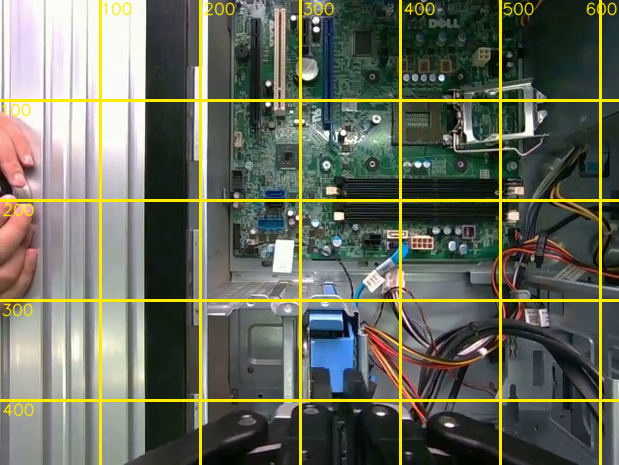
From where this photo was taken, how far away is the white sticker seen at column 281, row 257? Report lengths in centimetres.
Around 26.8 cm.
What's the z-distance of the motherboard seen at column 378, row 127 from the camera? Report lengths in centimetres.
Approximately 32.5 cm.
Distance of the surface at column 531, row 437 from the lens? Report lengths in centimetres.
Around 30.6 cm.
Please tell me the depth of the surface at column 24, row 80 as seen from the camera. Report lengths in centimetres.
34.9 cm, roughly.
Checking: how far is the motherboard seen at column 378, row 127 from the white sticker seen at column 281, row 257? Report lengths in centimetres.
The distance is about 14.4 cm.
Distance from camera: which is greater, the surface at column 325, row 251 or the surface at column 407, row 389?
The surface at column 325, row 251 sits farther back.
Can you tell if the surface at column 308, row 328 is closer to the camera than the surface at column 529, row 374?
Yes.
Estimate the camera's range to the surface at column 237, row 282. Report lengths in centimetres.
The surface at column 237, row 282 sits about 32.8 cm away.
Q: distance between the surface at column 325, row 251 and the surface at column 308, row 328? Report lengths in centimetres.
About 13.8 cm.
